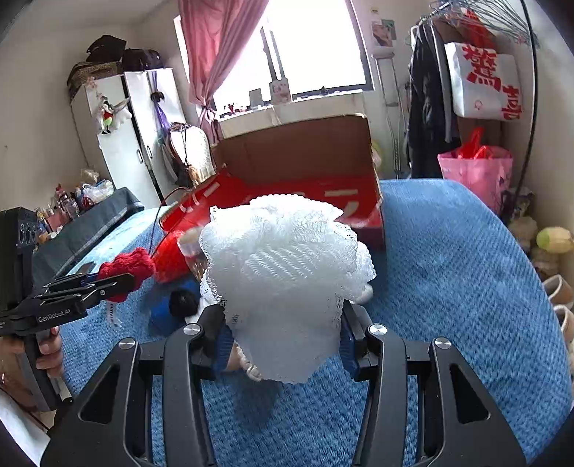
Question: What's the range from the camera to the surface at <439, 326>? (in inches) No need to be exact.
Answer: I'd say 6 inches.

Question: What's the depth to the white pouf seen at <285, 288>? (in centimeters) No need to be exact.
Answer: I'd estimate 9 centimeters.

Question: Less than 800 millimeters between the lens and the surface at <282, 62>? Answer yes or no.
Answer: No

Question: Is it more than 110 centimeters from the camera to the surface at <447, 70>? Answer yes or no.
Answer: No

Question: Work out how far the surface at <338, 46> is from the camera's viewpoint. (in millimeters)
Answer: Depth: 1247 millimeters.

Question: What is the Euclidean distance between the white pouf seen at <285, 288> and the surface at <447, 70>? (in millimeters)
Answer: My estimate is 1030 millimeters.

